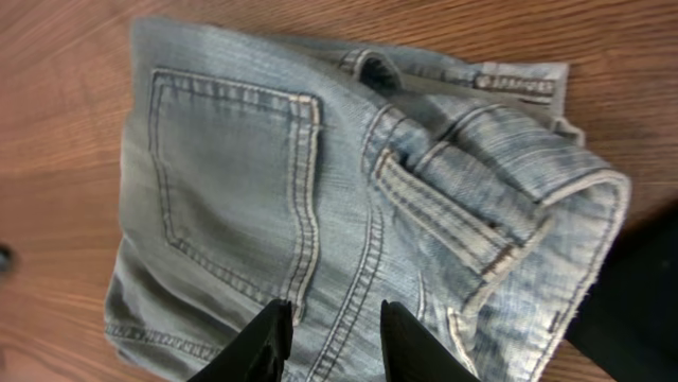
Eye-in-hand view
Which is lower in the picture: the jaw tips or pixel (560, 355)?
Pixel (560, 355)
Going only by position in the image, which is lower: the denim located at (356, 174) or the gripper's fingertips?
The gripper's fingertips
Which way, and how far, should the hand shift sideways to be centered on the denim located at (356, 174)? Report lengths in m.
Right 0.010 meters
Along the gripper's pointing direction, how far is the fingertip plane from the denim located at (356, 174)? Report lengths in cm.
9.6 centimeters
